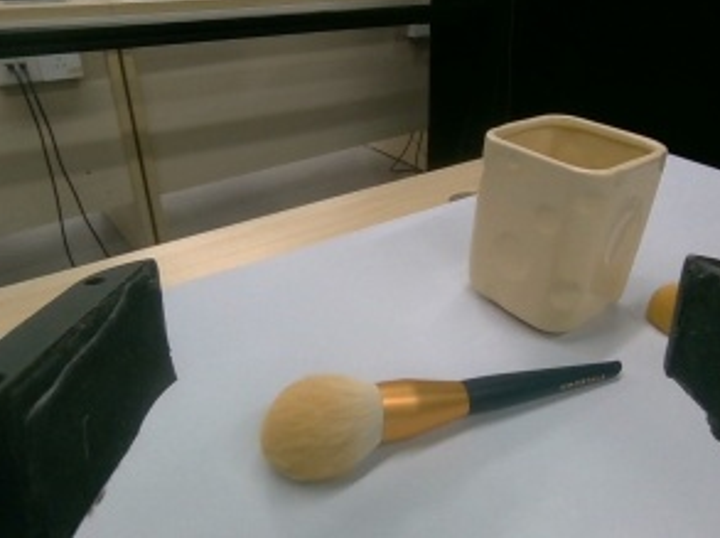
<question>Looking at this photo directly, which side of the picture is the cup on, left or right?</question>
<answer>right</answer>
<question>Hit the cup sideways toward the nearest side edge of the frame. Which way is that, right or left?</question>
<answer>right</answer>
